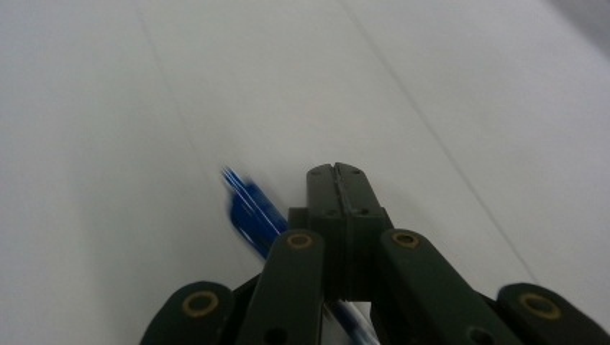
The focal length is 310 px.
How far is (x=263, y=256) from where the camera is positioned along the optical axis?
0.11 m

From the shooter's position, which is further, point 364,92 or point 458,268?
point 364,92

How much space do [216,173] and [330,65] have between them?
0.226ft

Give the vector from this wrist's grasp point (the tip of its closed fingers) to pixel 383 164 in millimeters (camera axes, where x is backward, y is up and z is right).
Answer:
(-14, 10, 23)

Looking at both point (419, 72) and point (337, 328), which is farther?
point (419, 72)

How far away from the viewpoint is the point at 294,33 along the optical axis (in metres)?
0.15

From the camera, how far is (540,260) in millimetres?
114

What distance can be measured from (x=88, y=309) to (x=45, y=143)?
7.5 cm

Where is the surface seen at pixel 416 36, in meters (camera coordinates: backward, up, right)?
(-0.143, 0.062, 0.051)

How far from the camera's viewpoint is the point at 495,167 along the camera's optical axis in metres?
0.12

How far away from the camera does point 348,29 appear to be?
0.14 m

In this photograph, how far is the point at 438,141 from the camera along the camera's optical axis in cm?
12.8

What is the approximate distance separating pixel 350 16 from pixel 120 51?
0.11 metres

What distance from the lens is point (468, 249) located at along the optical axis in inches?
4.56

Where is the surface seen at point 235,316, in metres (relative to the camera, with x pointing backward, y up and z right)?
(-0.055, -0.026, -0.012)

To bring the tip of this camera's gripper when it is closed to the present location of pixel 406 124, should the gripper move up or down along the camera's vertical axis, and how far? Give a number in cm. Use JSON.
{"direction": "up", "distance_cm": 2.7}

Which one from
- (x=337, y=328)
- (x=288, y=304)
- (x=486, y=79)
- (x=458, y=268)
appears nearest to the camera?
(x=288, y=304)

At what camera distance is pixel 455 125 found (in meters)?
0.13

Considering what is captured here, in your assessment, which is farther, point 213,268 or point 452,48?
point 452,48

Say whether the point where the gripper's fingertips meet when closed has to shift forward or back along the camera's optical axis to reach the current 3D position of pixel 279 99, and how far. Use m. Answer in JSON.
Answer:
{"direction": "forward", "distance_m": 0.024}

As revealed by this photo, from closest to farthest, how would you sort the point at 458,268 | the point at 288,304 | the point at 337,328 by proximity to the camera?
the point at 288,304, the point at 337,328, the point at 458,268

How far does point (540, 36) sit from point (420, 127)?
0.238 ft

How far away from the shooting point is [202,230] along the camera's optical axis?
12.2 cm

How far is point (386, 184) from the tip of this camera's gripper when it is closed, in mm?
26

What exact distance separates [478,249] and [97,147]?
0.525 ft

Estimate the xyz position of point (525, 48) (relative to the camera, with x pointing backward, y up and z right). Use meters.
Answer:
(-0.139, 0.055, 0.099)

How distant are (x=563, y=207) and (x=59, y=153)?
206 millimetres
